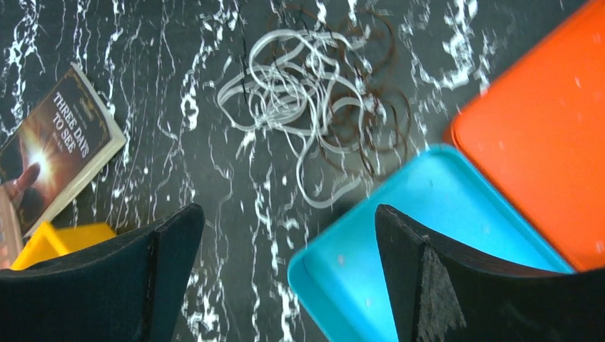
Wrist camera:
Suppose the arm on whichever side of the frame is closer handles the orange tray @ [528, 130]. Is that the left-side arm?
no
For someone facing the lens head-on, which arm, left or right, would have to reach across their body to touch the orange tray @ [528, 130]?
right
